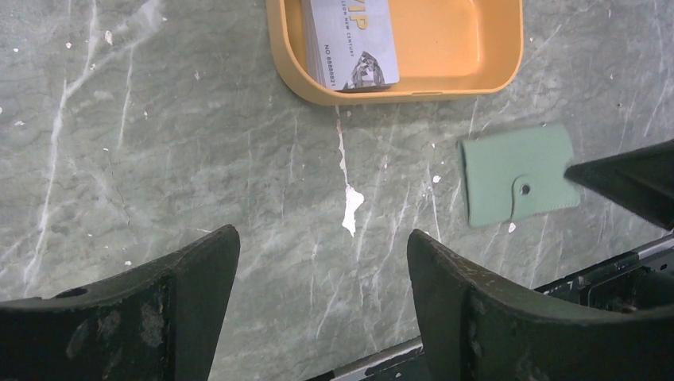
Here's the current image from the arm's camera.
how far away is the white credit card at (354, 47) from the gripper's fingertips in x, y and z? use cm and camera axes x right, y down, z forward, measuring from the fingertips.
[1.8, -10.9, 6.6]
